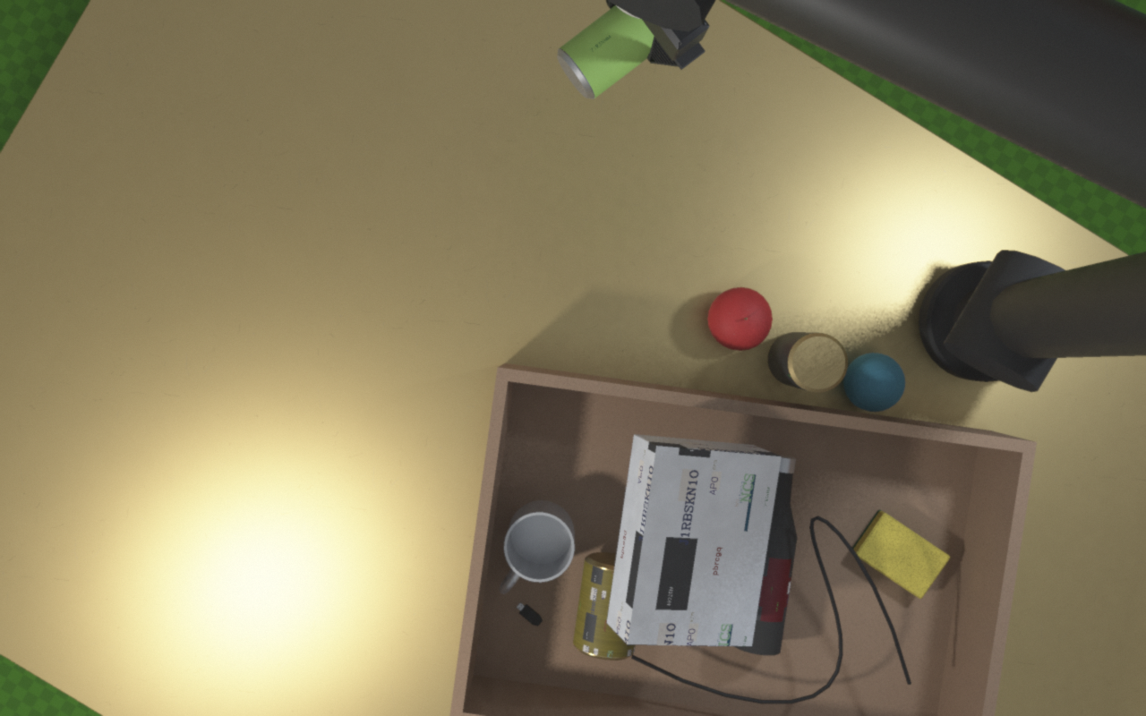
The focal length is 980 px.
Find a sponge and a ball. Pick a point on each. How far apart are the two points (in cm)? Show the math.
Sponge: pixel (900, 554), depth ≈ 117.9 cm
Ball: pixel (874, 382), depth ≈ 113.1 cm
Offset across the image ≈ 21.3 cm
Depth offset = 117.9 - 113.1 = 4.8 cm
Distance = sqrt(offset across the image^2 + depth offset^2) = sqrt(21.3^2 + 4.8^2) = 21.8 cm
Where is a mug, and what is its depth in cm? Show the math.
Position in the image: (538, 543)
Opposite edges: (535, 580), (543, 500)
Apparent size = sqrt((543 - 535)^2 + (580 - 500)^2) = 80 px
Physical size ≈ 9.4 cm
Distance from the camera = focal length * physical size / apparent size = 980 * 9.4 / 80 = 115.2 cm
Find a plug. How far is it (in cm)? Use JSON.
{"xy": [529, 614], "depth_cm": 120.2}
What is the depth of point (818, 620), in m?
1.207
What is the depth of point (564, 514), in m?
1.176
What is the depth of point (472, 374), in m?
1.200
